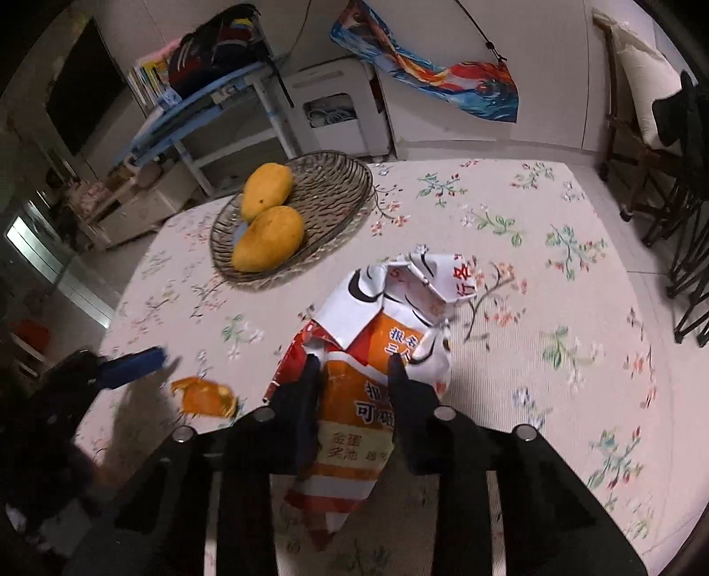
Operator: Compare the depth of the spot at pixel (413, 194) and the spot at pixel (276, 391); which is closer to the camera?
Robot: The spot at pixel (276, 391) is nearer the lens.
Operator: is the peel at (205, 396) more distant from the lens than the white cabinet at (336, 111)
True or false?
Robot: false
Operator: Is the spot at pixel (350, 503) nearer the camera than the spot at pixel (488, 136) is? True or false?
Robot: true
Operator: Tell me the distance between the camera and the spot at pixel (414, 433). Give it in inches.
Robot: Maybe 3 in.
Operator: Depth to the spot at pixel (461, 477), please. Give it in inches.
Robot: 2 in from the camera.
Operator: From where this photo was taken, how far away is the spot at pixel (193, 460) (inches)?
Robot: Estimated at 2 in.
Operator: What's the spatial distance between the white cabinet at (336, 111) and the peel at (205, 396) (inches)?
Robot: 42 in or so.
